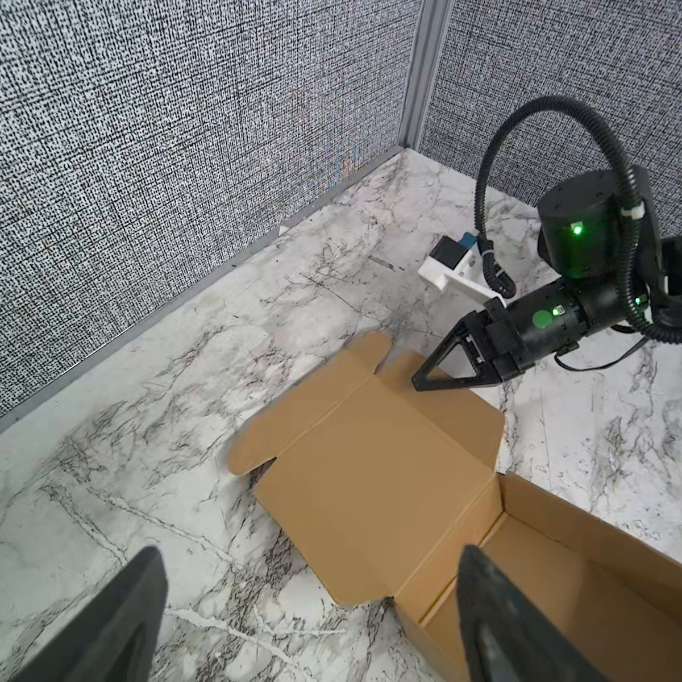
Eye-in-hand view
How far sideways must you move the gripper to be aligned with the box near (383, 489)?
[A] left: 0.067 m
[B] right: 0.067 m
[B]
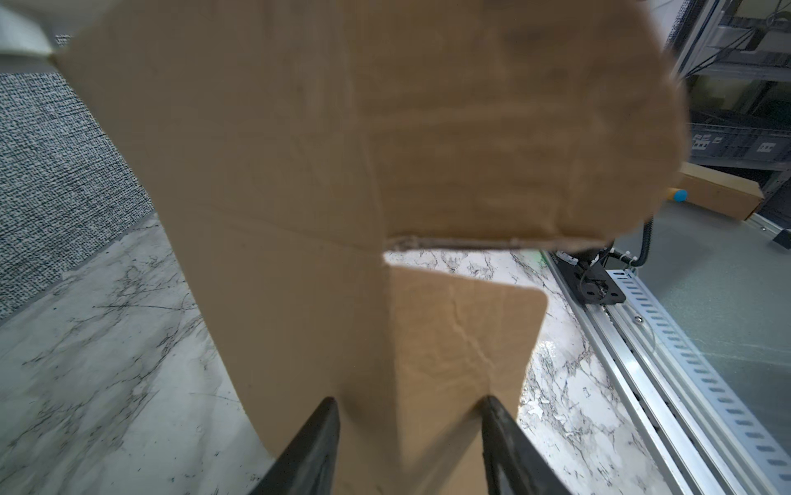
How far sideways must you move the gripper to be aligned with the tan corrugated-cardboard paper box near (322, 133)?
Left: 0.017 m.
